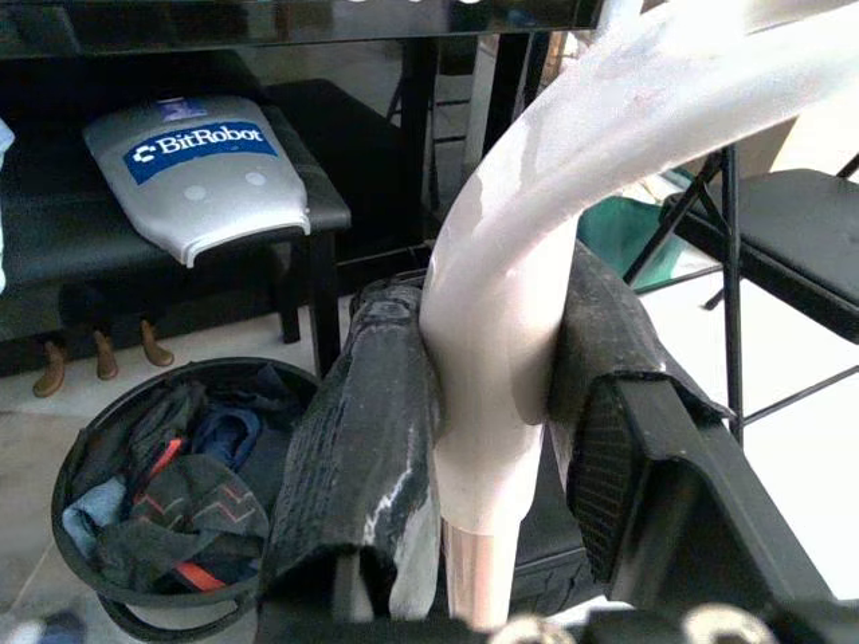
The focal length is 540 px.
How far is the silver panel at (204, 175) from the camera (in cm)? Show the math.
Actual size: about 17.1 cm
Endpoints: (119, 201), (286, 151)
Size in pixels = sqrt((286 - 119)^2 + (201 - 151)^2) = 174 px
Distance from the camera = focal length * actual size / size in pixels = 540 * 17.1 / 174 = 53.1 cm
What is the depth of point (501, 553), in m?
0.123
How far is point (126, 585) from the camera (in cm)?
46.4
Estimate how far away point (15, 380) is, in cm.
90.0
